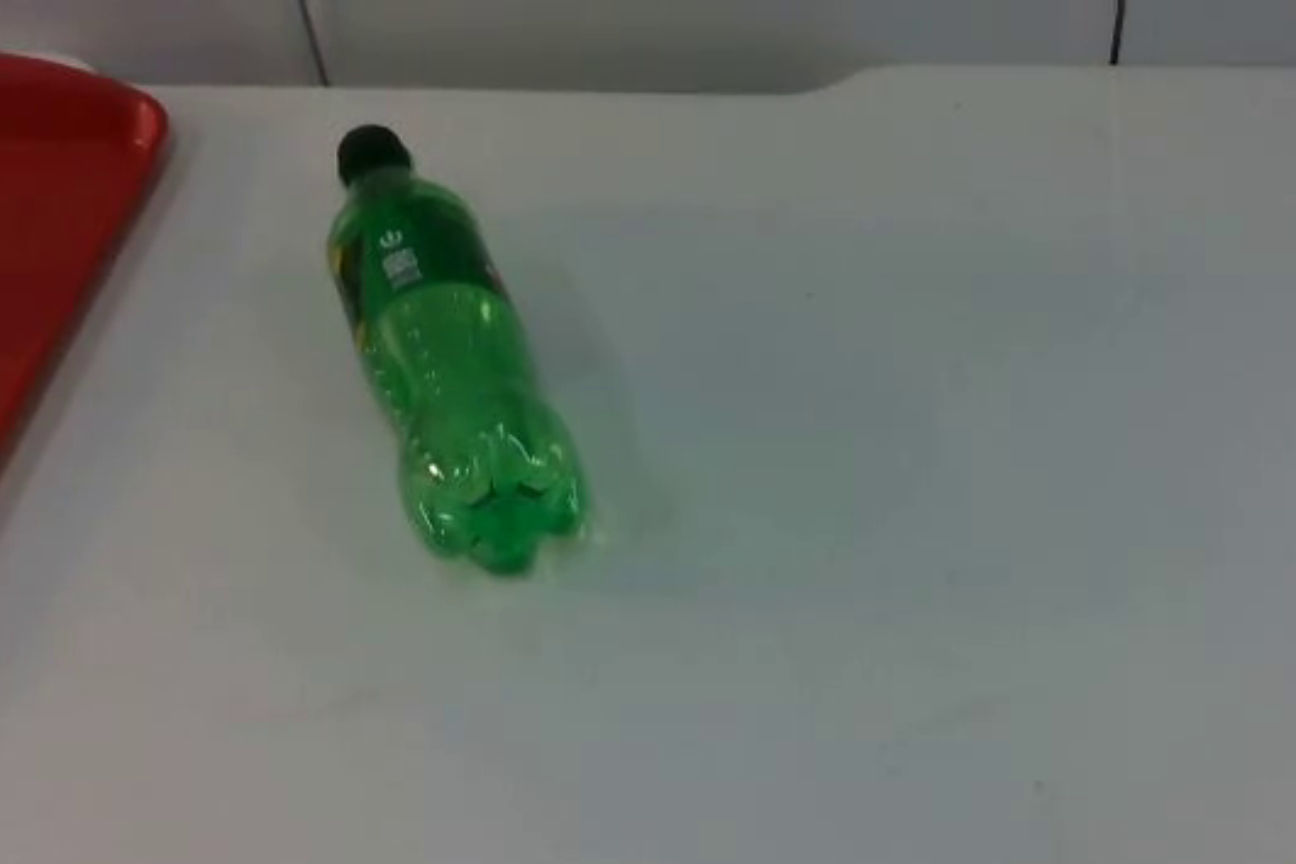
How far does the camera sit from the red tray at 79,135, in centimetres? roughly 70.6 centimetres
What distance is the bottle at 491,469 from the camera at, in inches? roughly 19.7 inches
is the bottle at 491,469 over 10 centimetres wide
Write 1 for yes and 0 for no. 0
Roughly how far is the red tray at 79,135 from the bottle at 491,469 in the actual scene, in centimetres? roughly 35.7 centimetres
